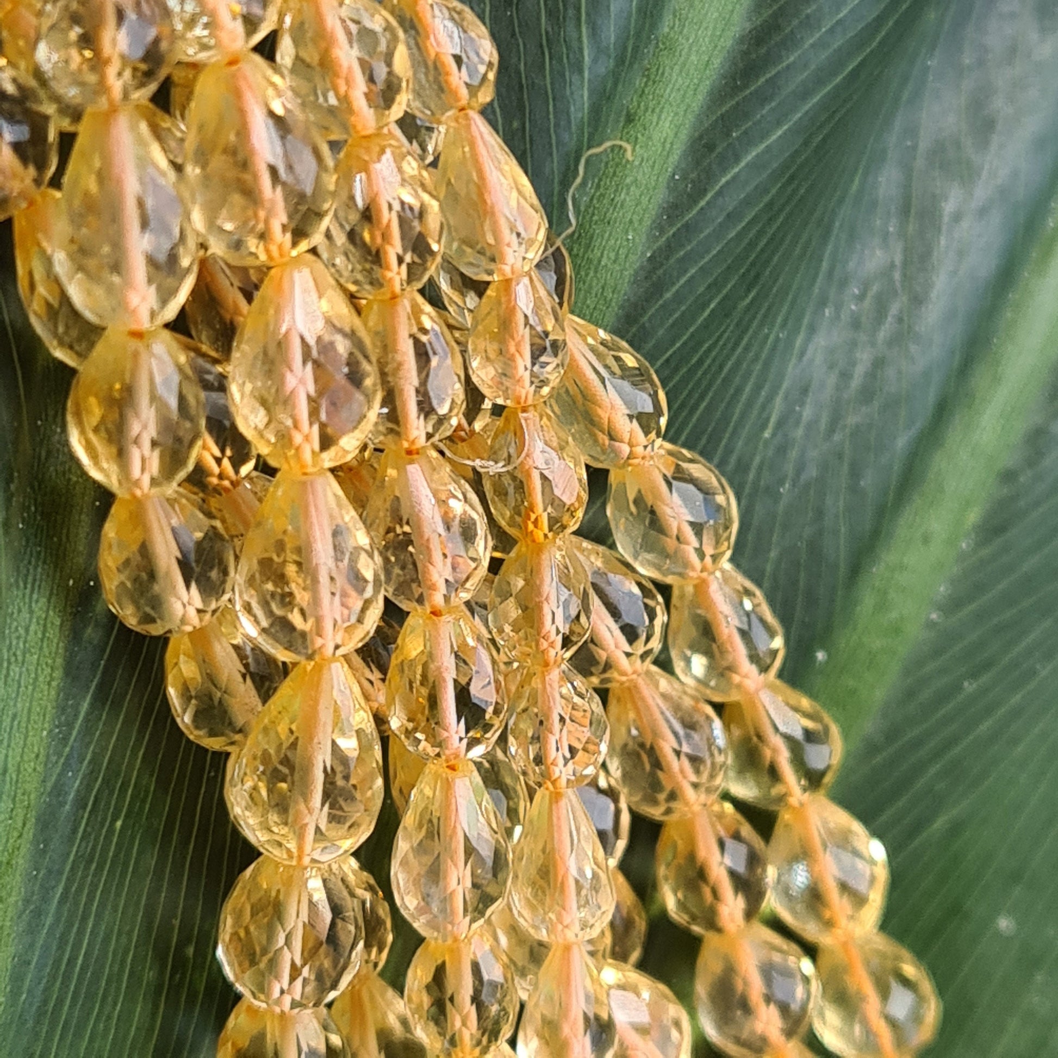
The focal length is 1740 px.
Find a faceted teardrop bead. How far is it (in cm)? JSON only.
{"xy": [123, 225], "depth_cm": 8.7}
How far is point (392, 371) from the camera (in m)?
0.09
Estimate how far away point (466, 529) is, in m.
0.10
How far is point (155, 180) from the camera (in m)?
0.09
